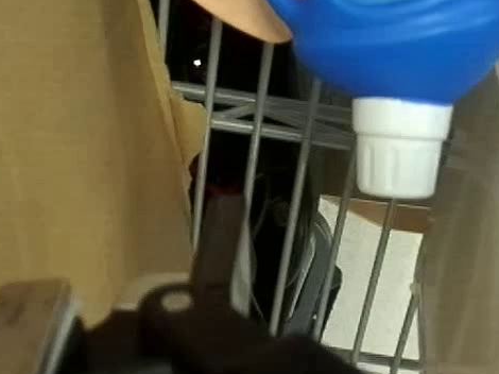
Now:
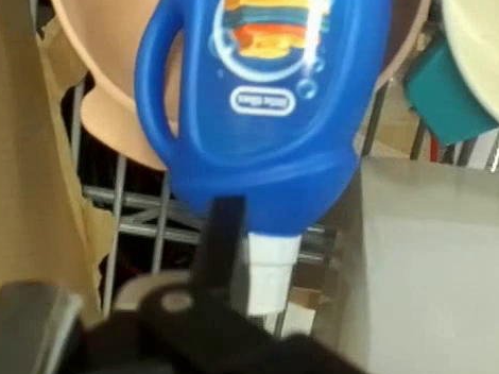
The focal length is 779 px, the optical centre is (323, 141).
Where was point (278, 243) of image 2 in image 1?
[429, 112]
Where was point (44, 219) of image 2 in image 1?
[132, 110]
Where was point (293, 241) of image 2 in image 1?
[445, 112]
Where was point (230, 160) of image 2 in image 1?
[374, 11]
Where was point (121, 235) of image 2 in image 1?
[213, 132]
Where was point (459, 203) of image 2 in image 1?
out of view
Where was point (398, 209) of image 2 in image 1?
out of view
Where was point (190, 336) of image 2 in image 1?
on the gripper
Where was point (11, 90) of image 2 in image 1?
out of view
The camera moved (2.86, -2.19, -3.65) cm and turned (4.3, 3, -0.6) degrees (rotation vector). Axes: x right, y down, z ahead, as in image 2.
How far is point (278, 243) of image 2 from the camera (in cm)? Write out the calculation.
Match in image 1: (429, 112)
Lens distortion: small
With the camera's turn undone = (429, 112) rotated by (-4.3, -3, 0.6) degrees = (388, 171)
Shift in x = 388 - 278 = 110 px
Pixels from centre = 388 - 323 = 65 px
Depth = (focal length * move right - pixels from centre * move ahead) / shift = (779 * 2.86 - 65 * (-3.65)) / 110 = (2227.94 - (-237.25)) / 110 = 2465.19 / 110 = 22.4 cm
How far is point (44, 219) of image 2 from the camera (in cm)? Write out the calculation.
Match in image 1: (132, 110)
Lens distortion: small
With the camera's turn undone = (132, 110) rotated by (-4.3, -3, 0.6) degrees = (88, 166)
Shift in y = 166 - 219 = -53 px
Pixels from centre = 166 - 141 = 25 px
Depth = (focal length * move down - pixels from centre * move ahead) / shift = (779 * (-2.19) - 25 * (-3.65)) / (-53) = (-1706.01 - (-91.25)) / (-53) = -1614.76 / (-53) = 30.5 cm
